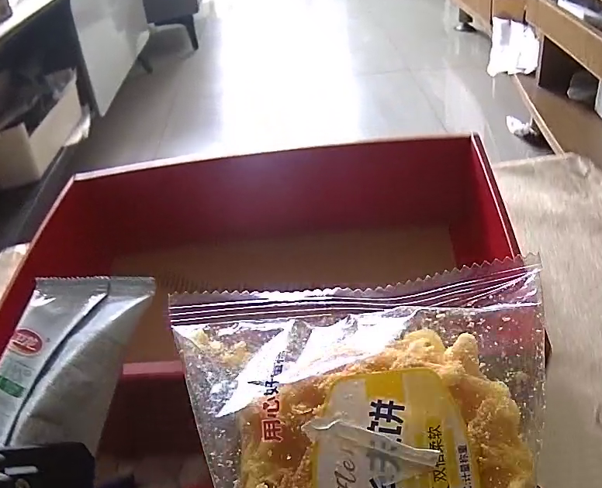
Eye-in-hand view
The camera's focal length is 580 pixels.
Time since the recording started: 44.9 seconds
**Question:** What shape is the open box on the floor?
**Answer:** Rectangular

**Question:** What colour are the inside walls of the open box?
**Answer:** Dark red

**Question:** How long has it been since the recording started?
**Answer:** It has been 44.9 seconds since the recording started.

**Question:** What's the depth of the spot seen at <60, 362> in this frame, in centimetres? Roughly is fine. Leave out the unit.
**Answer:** 17

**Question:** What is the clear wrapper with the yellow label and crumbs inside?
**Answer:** A packaged baked snack

